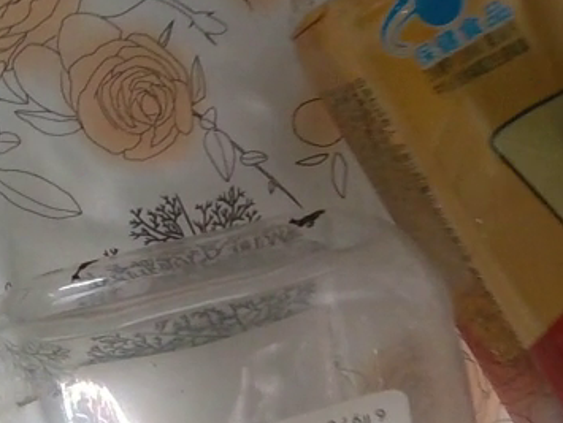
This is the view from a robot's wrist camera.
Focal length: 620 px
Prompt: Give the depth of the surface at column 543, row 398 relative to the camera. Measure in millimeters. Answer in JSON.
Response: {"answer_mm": 121}

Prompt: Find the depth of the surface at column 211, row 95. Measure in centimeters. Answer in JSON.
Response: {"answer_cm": 14.0}

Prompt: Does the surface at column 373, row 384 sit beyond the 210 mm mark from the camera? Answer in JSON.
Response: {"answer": false}

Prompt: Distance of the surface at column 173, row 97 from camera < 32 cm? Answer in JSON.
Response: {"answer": true}

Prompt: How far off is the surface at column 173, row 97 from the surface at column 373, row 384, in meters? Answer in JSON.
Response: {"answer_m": 0.076}

